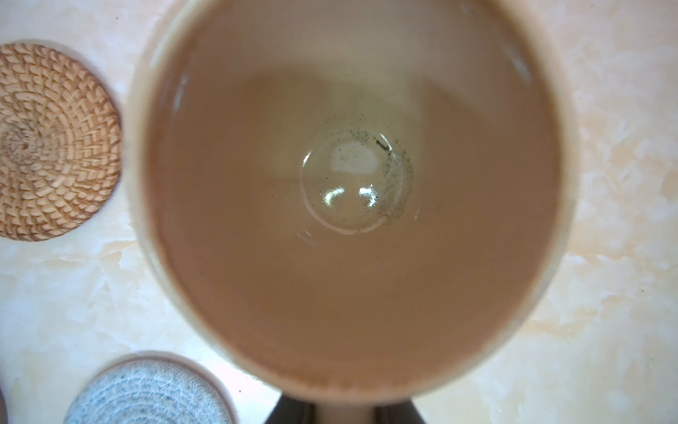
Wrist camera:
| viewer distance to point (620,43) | 145 millimetres |
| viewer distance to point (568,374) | 155 millimetres |
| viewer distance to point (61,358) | 152 millimetres |
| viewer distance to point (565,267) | 151 millimetres |
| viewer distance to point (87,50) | 143 millimetres |
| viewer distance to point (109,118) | 139 millimetres |
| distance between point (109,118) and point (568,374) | 323 millimetres |
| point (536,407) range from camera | 156 millimetres |
